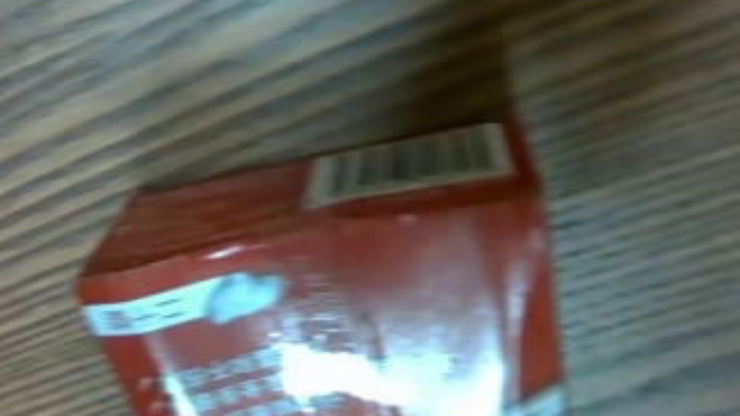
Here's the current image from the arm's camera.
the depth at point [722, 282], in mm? The camera is 140 millimeters from point [722, 282].
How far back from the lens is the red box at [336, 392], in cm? Around 11.7 centimeters.
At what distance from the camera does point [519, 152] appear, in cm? Roughly 11.7 centimeters from the viewpoint.
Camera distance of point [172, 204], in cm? Roughly 13.0 centimeters from the viewpoint.
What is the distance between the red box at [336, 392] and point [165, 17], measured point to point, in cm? They're about 6.8 centimeters apart.
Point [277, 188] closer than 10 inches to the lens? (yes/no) Yes
